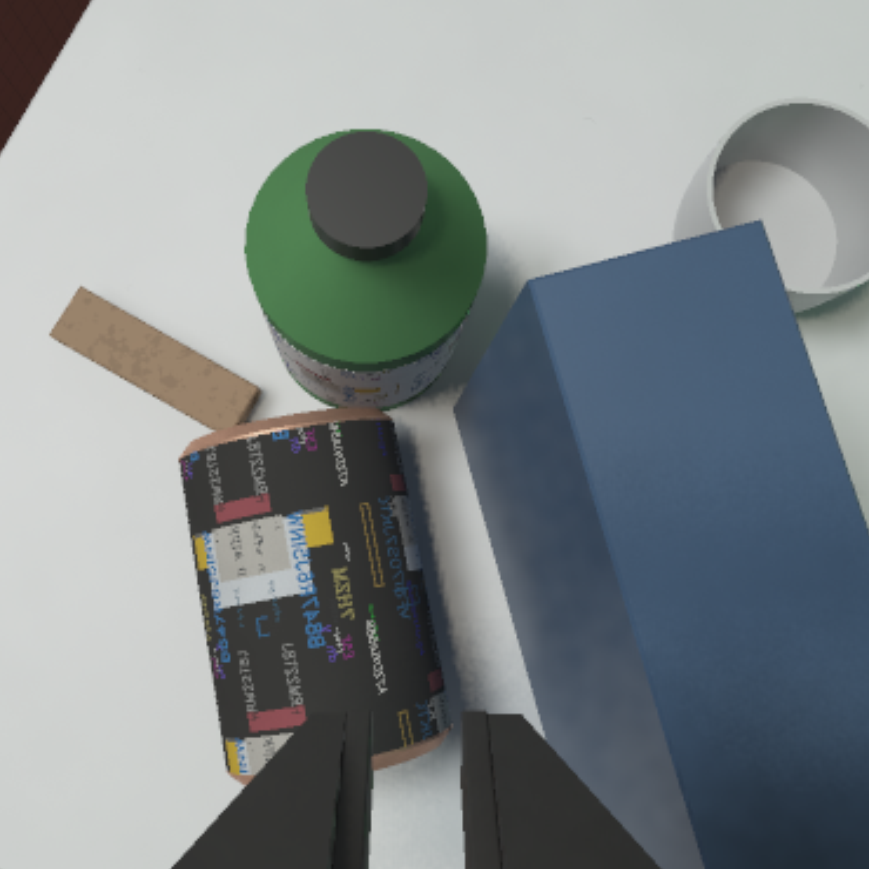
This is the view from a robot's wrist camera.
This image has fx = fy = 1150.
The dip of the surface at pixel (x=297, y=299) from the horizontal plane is 56 degrees.
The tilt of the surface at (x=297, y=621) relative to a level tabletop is 7 degrees.
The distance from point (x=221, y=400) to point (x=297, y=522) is 8 centimeters.
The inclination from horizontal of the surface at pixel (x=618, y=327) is 0 degrees.
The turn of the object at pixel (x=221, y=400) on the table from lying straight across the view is 29 degrees.
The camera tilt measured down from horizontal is 83 degrees.
